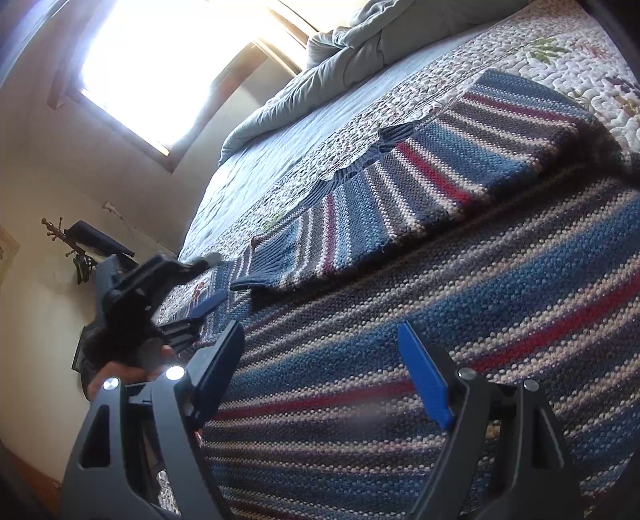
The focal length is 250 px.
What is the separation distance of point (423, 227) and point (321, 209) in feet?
0.521

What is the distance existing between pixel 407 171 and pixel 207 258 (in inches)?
8.64

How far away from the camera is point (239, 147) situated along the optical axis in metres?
1.187

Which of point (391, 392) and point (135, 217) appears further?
point (135, 217)

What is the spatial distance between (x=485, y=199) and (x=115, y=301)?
294mm

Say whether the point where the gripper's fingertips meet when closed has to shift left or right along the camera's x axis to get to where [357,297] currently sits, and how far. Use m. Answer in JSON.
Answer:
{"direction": "right", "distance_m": 0.026}

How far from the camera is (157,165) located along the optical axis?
1.802 meters

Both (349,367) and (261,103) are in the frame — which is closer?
(349,367)

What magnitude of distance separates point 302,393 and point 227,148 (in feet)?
4.714

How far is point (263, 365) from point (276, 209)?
320 mm

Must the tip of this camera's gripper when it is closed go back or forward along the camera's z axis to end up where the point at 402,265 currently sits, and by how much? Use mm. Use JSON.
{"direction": "forward", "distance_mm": 40}

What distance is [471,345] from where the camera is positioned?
0.108 metres

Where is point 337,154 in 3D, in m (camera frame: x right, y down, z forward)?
(0.027, -0.186, 0.392)

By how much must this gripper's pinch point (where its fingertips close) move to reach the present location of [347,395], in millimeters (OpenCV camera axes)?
(16, 51, 16)

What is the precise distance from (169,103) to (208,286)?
2008 millimetres

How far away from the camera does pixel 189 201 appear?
2135 mm

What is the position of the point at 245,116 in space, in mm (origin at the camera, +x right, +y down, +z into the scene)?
(-595, -1151, 1615)

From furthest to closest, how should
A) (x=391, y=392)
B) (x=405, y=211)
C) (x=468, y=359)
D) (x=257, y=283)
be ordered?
(x=257, y=283) → (x=405, y=211) → (x=391, y=392) → (x=468, y=359)

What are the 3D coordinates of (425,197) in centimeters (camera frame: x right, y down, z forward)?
(8.4, -5.3, 18.1)

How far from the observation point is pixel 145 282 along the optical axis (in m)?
0.176

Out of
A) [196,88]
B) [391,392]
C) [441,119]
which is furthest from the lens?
[196,88]

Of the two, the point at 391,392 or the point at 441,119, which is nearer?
the point at 391,392

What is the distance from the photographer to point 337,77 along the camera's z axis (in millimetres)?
586

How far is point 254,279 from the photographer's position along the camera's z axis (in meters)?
0.307

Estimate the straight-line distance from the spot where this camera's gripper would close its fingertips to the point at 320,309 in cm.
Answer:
7.6

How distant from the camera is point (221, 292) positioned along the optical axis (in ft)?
0.936

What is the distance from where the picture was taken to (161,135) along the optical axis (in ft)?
5.412
